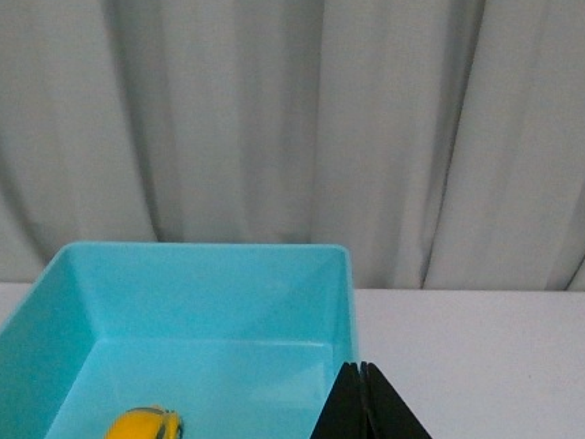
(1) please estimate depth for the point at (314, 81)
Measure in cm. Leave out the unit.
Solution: 46.8
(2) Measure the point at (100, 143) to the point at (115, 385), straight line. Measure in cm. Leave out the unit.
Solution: 20.6
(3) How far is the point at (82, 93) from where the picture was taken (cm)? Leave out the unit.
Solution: 45.0
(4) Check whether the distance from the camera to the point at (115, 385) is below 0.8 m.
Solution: yes
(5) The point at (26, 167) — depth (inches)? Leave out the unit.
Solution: 20.4
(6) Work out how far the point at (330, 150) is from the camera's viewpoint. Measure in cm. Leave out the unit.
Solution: 48.4
